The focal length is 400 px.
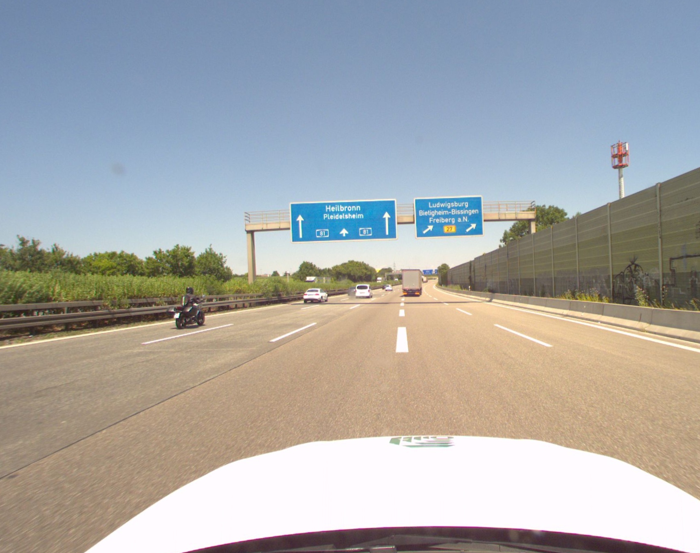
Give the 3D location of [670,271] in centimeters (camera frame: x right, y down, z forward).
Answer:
(1238, -21, 1338)

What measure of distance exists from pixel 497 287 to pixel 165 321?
3585 cm

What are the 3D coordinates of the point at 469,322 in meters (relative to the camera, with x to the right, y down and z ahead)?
(5.27, 1.95, 16.39)

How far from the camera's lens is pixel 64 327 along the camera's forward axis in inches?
651

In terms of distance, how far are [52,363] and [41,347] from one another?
10.9 ft

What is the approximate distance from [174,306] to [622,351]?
14667 millimetres

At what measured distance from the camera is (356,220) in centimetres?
3481

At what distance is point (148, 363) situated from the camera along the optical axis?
348 inches

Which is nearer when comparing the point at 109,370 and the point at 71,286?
the point at 109,370

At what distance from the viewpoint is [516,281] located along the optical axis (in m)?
34.8

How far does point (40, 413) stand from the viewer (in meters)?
5.47

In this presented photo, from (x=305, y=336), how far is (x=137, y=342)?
4.71 m

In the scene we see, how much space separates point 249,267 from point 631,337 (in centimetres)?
3109

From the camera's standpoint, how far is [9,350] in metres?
11.8

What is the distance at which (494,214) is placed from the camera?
3314cm

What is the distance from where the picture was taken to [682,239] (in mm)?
12618

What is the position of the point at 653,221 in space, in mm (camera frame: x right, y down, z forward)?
(12470, -2248, 14396)

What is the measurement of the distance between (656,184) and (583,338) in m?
8.54

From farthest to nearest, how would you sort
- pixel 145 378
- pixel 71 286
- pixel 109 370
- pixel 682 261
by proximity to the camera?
pixel 71 286
pixel 682 261
pixel 109 370
pixel 145 378

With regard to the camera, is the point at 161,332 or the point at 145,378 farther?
the point at 161,332

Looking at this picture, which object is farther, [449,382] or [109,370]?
[109,370]

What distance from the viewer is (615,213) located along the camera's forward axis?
57.0ft

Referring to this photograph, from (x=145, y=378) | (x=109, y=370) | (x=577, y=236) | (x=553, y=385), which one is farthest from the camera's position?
(x=577, y=236)
